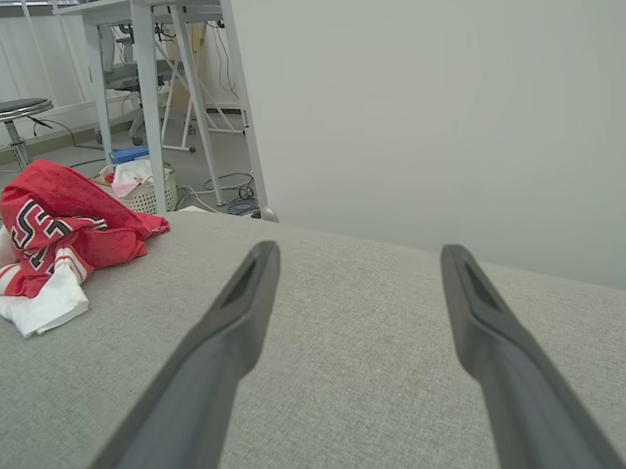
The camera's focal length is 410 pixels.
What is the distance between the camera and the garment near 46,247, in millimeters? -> 412 millimeters.
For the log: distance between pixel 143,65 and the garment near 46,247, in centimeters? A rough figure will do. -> 91 centimeters.
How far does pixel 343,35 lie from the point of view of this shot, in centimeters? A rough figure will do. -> 61 centimeters.
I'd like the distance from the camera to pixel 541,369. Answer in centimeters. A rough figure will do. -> 7 centimeters.
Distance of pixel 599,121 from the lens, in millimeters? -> 467 millimeters.
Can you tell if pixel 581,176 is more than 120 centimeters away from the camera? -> No.
